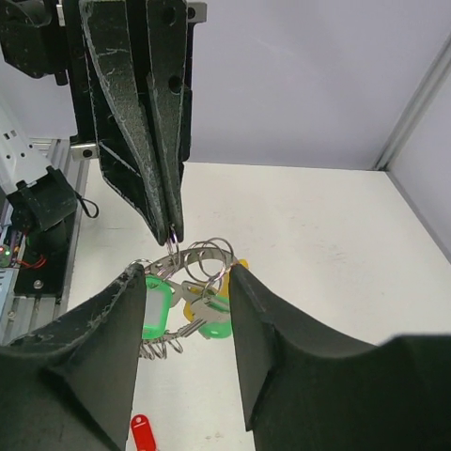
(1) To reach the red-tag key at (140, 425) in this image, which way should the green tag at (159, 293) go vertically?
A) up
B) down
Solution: B
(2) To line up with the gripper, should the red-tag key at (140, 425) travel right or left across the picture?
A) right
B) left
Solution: A
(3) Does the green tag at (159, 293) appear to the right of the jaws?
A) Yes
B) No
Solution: B
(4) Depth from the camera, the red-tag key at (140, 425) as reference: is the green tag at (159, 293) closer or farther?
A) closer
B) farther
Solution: A
